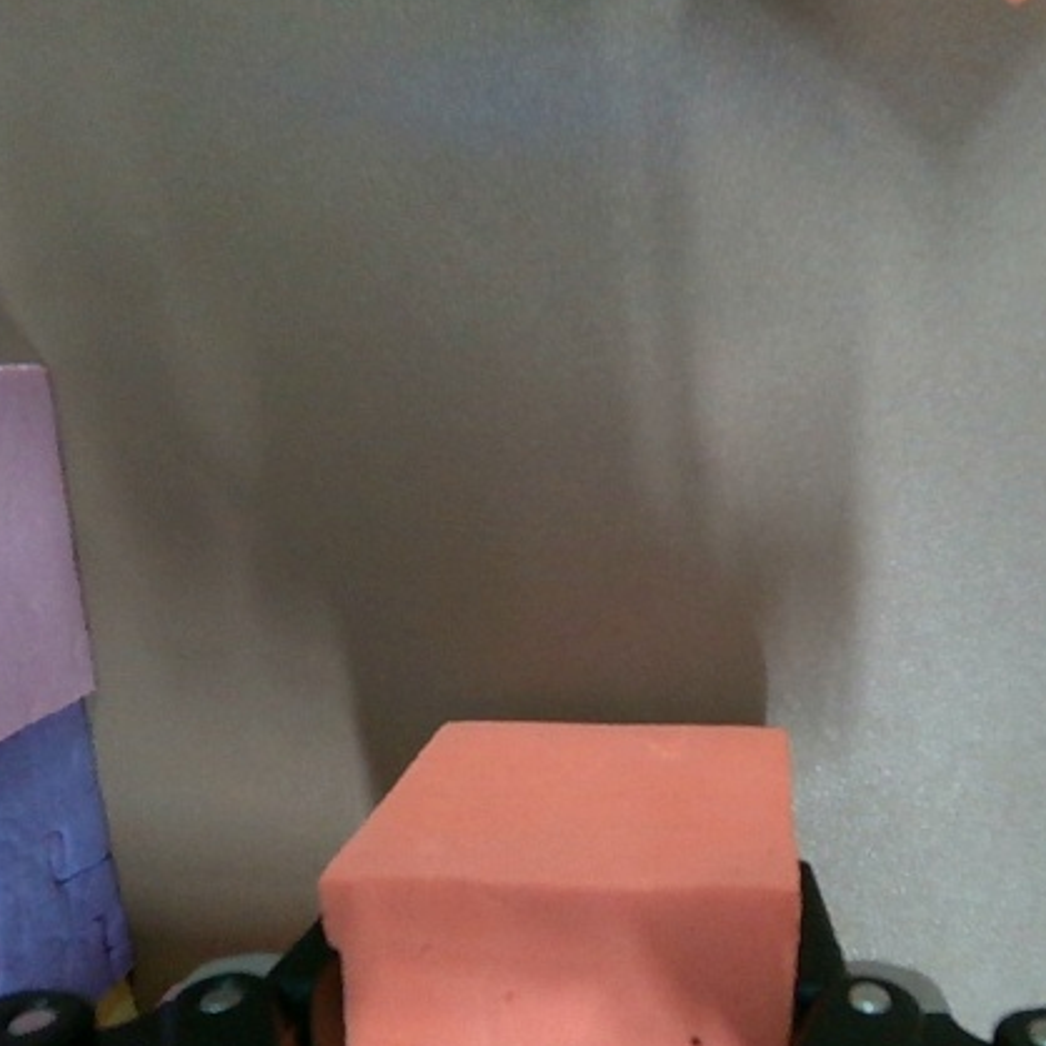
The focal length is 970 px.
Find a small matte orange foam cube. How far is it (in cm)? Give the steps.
Position in the image: (566, 904)
Edge pixels: (334, 942), (797, 942)
Size in pixels = 797 − 334 = 463 px
Actual size ≈ 5.9 cm
Depth = focal length × actual size ÷ size in pixels = 970 × 5.9 ÷ 463 = 12.4 cm
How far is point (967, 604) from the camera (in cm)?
17.4
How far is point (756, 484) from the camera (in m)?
0.172
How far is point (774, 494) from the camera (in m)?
0.172
